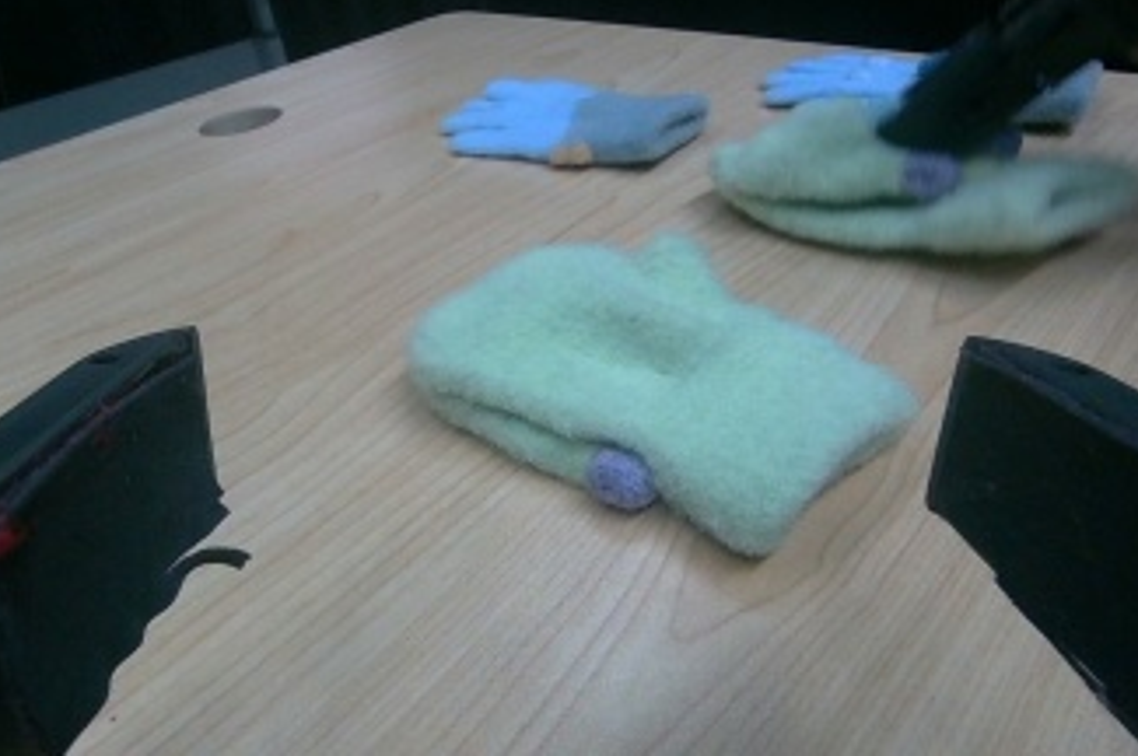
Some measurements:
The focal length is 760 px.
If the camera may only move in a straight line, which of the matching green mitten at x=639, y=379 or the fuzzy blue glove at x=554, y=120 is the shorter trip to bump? The matching green mitten.
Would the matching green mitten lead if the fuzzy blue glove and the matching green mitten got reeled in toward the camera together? Yes.
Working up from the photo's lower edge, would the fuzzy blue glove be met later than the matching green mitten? Yes.
